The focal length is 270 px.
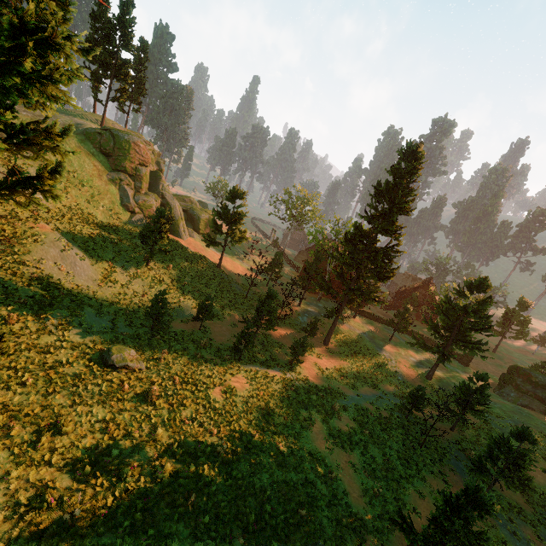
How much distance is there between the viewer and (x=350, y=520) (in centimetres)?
1399

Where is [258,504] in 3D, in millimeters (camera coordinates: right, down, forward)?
(-601, 9896, 11664)

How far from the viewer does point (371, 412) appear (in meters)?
24.3

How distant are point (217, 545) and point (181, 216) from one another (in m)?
41.1

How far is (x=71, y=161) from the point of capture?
31.4 m

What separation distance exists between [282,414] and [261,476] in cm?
596

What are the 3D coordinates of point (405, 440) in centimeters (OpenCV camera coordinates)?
(1063, 1343, 2188)

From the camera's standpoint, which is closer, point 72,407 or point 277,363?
point 72,407

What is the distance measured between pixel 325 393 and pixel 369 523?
10928mm

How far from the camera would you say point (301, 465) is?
51.3 feet

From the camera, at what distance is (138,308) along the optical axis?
23094mm

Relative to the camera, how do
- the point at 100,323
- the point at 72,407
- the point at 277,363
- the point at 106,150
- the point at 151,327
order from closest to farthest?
1. the point at 72,407
2. the point at 100,323
3. the point at 151,327
4. the point at 277,363
5. the point at 106,150

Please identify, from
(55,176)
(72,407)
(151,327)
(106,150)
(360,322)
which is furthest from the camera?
(360,322)

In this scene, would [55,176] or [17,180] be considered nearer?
[17,180]

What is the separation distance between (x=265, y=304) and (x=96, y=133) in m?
30.4

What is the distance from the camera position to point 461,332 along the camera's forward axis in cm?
3328

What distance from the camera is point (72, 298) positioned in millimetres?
18578

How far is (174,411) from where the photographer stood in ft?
47.1

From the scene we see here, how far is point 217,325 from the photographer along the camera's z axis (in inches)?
1102

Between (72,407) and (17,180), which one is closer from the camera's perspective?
(72,407)

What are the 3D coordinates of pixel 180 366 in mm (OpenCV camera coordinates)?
(-6225, 6282, 18359)

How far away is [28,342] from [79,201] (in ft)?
74.7

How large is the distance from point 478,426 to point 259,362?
22261mm
